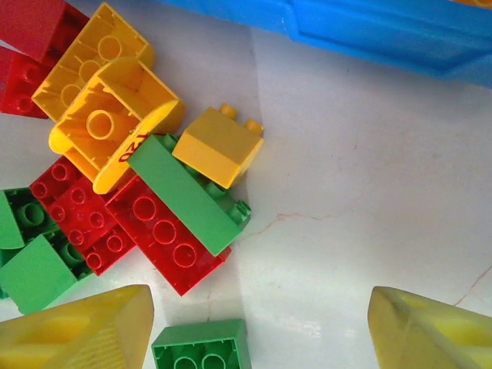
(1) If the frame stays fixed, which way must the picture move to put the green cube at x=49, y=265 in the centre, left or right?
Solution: Right
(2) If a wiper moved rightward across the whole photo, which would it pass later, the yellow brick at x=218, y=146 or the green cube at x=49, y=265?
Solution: The yellow brick
